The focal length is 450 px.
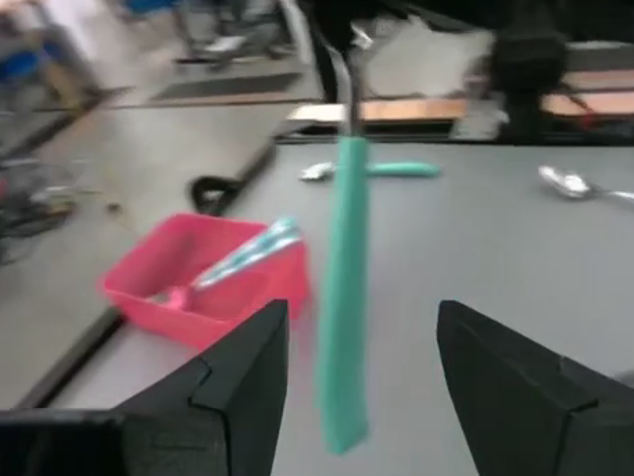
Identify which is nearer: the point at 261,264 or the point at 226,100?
the point at 261,264

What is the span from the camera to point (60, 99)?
14.015 ft

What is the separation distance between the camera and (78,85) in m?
4.640

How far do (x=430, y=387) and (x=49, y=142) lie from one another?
14.137 ft

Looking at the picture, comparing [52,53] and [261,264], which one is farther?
[52,53]

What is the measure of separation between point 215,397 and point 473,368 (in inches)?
1.97

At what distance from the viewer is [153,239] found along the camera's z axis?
0.499 m

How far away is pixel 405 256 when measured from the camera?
18.66 inches

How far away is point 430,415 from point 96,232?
2548 millimetres

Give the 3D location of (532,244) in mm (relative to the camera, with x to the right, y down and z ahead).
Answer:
(214, 7, 442)

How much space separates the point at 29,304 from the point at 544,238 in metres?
2.303

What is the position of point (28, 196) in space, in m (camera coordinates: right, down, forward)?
(-1.923, -0.278, 3.005)

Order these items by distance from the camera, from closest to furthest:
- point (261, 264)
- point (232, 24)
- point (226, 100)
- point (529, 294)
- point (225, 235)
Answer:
point (529, 294)
point (261, 264)
point (225, 235)
point (226, 100)
point (232, 24)

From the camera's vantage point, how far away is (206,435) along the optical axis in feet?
0.170

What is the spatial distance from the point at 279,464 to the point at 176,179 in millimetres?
2665

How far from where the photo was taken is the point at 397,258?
473mm

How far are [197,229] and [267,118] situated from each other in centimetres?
285.5

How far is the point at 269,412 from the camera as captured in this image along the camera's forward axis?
0.084 meters

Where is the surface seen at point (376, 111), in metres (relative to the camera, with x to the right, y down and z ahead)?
(0.100, -0.211, 0.751)

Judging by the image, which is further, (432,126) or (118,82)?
(118,82)

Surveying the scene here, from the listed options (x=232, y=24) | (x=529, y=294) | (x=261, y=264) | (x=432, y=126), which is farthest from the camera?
(x=232, y=24)

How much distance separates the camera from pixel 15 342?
1909 millimetres

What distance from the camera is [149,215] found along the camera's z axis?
252.7cm
